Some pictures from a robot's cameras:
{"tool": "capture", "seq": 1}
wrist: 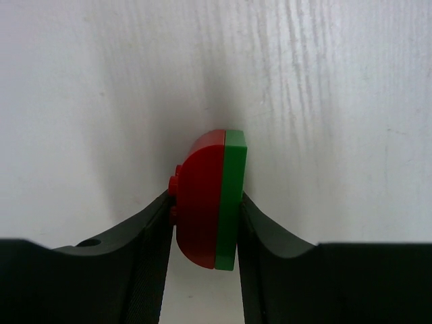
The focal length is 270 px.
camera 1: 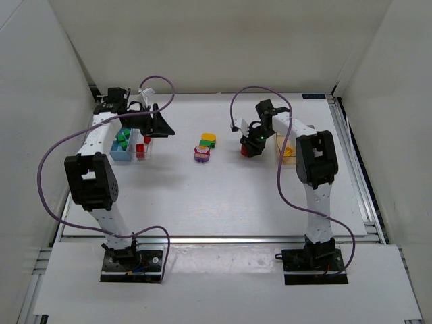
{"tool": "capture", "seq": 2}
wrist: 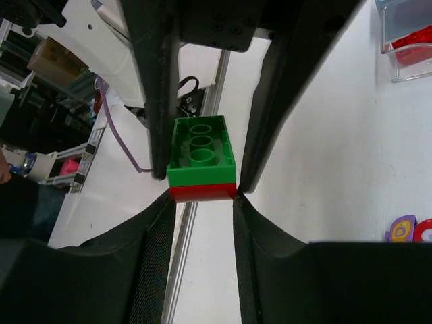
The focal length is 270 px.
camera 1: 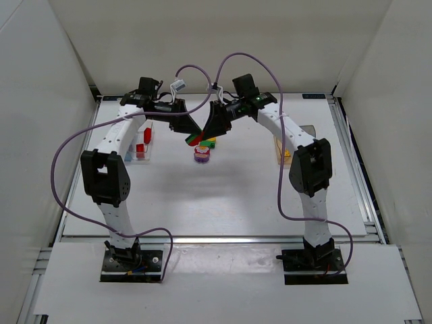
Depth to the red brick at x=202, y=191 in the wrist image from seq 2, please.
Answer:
about 12.8 centimeters
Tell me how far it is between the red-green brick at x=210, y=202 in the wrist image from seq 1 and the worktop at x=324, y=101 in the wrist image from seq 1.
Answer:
about 7.9 centimeters
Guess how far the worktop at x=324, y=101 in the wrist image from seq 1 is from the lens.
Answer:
about 13.6 centimeters
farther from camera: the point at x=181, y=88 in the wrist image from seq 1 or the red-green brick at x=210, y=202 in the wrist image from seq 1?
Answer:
the point at x=181, y=88 in the wrist image from seq 1
